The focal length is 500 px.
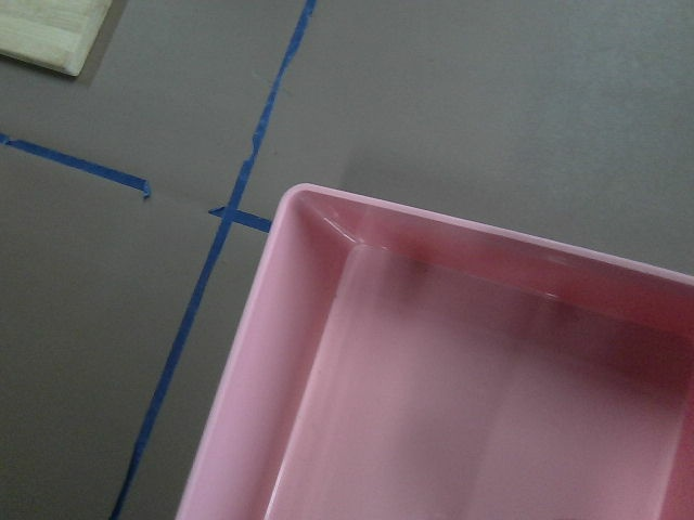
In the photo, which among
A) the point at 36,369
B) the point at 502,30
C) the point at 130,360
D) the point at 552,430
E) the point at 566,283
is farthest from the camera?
the point at 36,369

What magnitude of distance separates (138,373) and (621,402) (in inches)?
13.57

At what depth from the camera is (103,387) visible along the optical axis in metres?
0.41

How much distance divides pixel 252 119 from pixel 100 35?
0.656 feet

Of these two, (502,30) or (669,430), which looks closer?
(669,430)

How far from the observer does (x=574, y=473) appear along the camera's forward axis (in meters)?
0.30

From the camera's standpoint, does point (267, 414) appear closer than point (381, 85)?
Yes

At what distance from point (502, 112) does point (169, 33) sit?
0.31m

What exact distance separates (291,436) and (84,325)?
0.21 metres

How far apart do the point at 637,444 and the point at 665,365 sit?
4.9 centimetres

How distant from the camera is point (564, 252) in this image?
227 mm

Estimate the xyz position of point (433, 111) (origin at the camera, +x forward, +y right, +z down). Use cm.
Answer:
(36.8, 6.2, -10.8)

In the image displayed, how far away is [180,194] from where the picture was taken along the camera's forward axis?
0.42 meters

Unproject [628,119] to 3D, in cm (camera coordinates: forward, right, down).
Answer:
(32.7, 18.3, -9.1)

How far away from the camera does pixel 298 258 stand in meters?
0.30

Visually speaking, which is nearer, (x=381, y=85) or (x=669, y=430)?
(x=669, y=430)

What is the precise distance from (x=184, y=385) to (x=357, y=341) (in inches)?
5.59

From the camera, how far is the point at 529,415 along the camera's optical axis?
12.19 inches

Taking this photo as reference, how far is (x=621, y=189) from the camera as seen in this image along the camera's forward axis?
1.050 ft

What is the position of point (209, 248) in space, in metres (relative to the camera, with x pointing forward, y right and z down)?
(0.401, -0.111, -0.008)

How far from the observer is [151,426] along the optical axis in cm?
38.8

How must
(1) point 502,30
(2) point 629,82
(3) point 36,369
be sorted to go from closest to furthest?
1. (2) point 629,82
2. (1) point 502,30
3. (3) point 36,369

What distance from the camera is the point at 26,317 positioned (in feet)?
1.46
